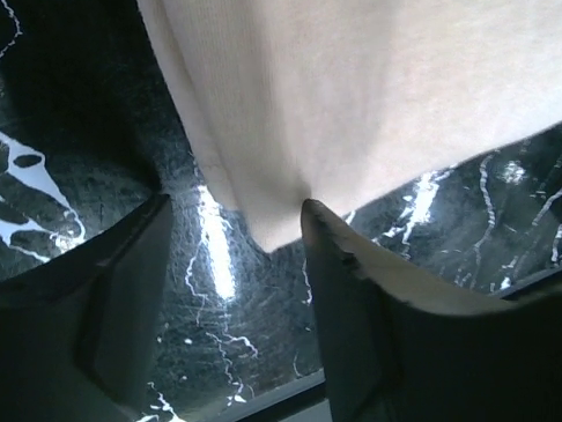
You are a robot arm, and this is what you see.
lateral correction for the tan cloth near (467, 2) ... right
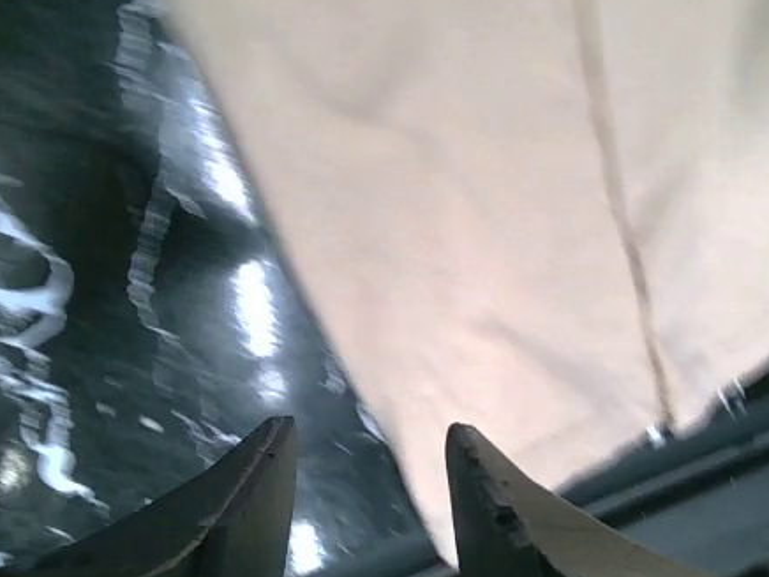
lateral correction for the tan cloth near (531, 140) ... right
